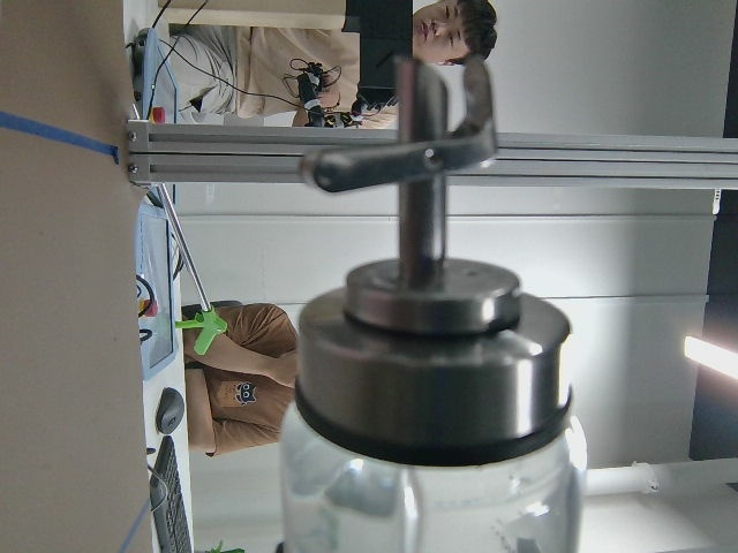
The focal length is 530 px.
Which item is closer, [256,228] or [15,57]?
[15,57]

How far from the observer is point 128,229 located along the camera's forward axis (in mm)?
566

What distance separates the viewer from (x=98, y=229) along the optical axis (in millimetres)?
485

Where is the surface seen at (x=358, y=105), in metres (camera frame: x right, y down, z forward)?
(-0.029, -0.398, 1.251)

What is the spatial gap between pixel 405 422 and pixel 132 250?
48.1 cm

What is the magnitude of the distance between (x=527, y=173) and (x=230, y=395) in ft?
4.082

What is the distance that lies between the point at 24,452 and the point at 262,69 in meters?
1.421

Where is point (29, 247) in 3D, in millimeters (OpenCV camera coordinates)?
(-233, -19, 363)

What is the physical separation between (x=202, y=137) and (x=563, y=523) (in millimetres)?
488

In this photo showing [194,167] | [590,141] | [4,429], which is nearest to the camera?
[4,429]

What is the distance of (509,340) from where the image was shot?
211mm

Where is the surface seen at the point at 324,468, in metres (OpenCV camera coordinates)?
(-0.018, 0.077, 0.212)

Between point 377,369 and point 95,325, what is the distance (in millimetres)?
377

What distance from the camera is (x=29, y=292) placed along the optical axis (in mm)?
363

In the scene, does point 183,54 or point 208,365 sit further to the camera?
point 208,365

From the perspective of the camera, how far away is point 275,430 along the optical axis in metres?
1.642

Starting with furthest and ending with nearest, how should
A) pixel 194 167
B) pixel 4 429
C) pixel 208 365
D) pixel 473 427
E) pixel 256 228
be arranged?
pixel 256 228
pixel 208 365
pixel 194 167
pixel 4 429
pixel 473 427

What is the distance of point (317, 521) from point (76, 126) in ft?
1.278

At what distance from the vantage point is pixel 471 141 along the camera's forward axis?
22.0cm

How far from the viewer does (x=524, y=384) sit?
20.1 cm

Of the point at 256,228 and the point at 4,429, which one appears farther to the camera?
the point at 256,228

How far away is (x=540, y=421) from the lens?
0.692 feet

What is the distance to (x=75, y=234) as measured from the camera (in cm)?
43.8
